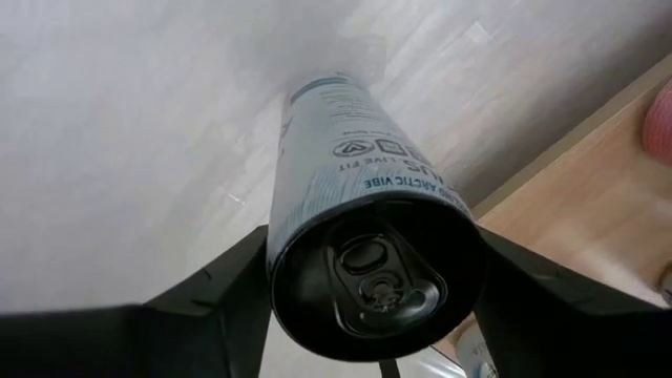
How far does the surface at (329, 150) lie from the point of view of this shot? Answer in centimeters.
10.0

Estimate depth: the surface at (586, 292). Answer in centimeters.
6.8

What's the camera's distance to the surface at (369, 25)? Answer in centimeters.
20.6

